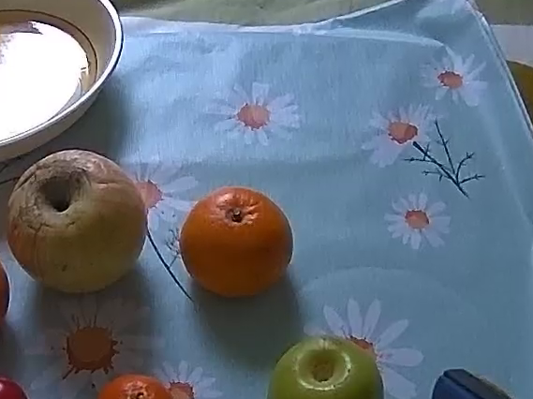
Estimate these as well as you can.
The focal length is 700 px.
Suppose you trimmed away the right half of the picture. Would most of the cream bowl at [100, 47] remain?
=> Yes
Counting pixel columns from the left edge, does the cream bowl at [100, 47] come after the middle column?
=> No
